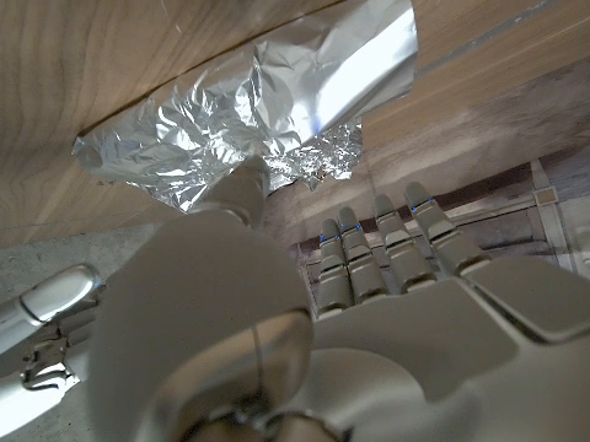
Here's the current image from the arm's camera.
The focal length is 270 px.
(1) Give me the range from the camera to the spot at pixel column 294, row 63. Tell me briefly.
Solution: Somewhere near 19.4cm.
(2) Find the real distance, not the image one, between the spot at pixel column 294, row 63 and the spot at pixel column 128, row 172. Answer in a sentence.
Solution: The distance is about 19.4cm.
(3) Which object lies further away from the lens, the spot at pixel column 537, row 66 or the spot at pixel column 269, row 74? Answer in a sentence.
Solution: That would be the spot at pixel column 537, row 66.
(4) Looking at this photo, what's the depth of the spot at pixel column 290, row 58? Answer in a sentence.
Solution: It's roughly 19.2cm from the lens.
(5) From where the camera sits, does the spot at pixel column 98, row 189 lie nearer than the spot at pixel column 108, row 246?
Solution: yes
